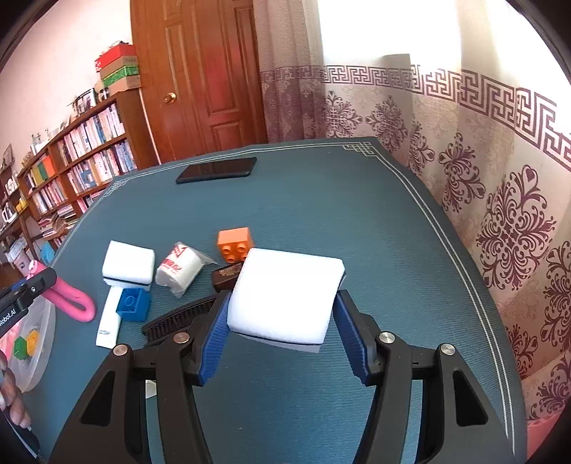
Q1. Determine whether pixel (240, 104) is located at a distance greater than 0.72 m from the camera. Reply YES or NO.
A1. YES

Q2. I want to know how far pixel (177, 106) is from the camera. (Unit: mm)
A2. 1030 mm

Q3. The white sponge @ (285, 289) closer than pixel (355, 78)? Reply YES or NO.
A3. YES

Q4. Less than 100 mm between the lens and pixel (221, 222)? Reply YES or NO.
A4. NO

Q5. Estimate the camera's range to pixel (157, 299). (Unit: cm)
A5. 20.8 cm

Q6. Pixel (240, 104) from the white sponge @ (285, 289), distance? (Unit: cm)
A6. 129.2 cm

